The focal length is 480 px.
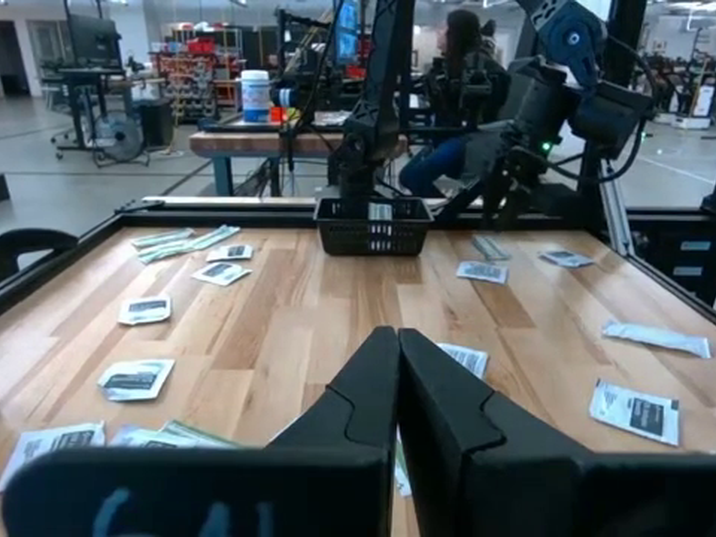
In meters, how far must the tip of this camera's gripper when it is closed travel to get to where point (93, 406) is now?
0.338

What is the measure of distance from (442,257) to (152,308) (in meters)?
0.363

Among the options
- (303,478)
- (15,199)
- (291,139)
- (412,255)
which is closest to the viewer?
(303,478)

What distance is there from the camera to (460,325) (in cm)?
48.1

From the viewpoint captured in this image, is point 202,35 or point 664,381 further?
point 202,35

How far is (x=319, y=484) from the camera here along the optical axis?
3.4 centimetres

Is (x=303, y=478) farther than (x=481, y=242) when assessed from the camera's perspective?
No

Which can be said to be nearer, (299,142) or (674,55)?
(299,142)

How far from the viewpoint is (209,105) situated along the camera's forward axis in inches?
168.71

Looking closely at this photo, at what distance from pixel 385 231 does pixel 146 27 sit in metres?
4.453

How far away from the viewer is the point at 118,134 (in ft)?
12.950

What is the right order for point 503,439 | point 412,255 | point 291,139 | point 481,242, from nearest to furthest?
point 503,439 < point 412,255 < point 481,242 < point 291,139

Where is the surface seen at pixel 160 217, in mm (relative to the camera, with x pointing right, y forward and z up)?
(-309, 755, 81)

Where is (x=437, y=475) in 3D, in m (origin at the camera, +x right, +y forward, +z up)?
(0.012, 0.072, -0.031)

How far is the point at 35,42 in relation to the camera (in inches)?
177.53

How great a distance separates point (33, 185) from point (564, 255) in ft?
11.945

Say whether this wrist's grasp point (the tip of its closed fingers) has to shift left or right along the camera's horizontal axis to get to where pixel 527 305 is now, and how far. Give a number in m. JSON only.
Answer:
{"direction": "right", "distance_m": 0.174}

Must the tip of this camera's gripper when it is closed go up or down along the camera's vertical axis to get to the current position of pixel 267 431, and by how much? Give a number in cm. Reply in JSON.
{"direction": "down", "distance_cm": 9.5}

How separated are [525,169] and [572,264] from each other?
14.1 cm

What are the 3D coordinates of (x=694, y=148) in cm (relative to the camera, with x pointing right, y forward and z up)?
(273.0, 388.7, 97.5)

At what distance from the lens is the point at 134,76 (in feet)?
13.263

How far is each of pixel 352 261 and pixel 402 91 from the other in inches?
12.20

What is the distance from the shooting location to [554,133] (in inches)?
22.86

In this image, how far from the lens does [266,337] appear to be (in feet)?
1.490

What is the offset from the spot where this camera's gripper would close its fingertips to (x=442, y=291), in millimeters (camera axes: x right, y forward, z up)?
(86, 443, -6)

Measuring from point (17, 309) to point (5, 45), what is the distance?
5.416m

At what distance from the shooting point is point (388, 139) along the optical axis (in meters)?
0.703
